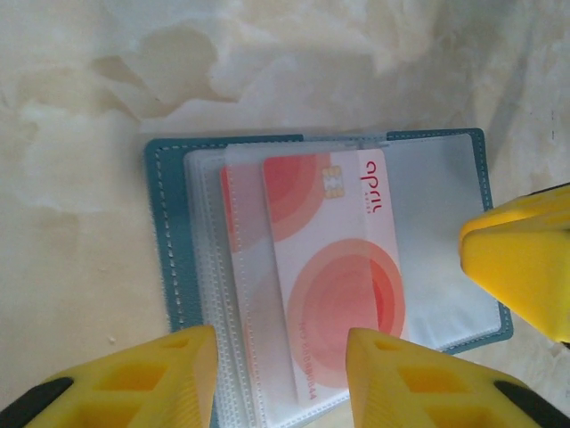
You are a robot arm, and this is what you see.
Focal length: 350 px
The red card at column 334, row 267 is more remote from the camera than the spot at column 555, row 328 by 3 cm.
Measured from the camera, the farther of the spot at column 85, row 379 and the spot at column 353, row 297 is the spot at column 353, row 297.
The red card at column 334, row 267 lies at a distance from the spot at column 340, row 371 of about 4 cm.
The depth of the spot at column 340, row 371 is 12 cm.
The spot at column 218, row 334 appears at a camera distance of 11 cm.
